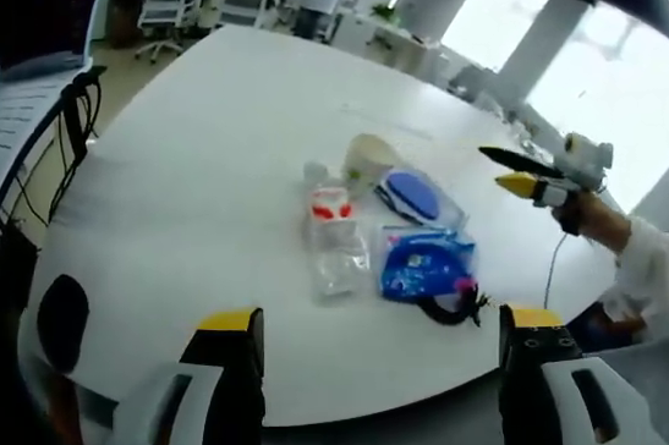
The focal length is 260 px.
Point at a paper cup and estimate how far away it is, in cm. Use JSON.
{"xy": [369, 158], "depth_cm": 33.3}
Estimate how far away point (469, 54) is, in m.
3.264
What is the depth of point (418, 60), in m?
3.038
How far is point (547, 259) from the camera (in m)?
0.550
